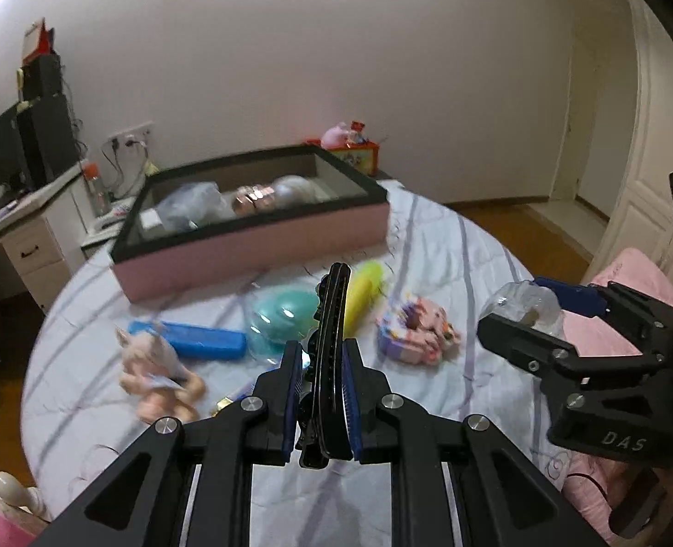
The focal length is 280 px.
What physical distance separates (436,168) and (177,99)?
159.5 centimetres

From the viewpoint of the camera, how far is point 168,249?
214mm

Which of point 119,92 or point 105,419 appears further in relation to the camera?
point 119,92

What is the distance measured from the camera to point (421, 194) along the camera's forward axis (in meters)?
1.825

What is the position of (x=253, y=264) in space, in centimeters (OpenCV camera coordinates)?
(-7.9, -0.9, 26.0)

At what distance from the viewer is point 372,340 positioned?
20.5 centimetres

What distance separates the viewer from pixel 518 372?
174mm

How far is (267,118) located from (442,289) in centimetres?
128.5

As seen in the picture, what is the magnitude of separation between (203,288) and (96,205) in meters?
1.256

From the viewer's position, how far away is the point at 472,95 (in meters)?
1.479

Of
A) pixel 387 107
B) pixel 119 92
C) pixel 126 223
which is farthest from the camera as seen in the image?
pixel 387 107

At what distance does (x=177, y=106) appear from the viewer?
3.215ft

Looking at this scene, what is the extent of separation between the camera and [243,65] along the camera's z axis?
3.227 feet

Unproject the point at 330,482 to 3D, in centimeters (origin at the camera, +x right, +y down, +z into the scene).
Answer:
(-0.1, 11.3, 12.3)

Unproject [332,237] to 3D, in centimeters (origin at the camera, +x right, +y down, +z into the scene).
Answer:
(-0.4, -3.6, 27.8)

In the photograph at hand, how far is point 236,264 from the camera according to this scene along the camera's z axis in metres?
0.252

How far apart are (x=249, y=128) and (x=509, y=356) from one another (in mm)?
1395

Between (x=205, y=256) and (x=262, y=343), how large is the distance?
0.102 metres

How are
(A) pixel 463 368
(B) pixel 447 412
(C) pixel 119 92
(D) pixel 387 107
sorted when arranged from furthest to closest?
(D) pixel 387 107, (C) pixel 119 92, (A) pixel 463 368, (B) pixel 447 412

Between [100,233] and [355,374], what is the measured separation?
4.148 ft

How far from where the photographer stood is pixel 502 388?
6.49 inches

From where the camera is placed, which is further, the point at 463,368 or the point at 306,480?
the point at 463,368

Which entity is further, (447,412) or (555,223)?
(555,223)
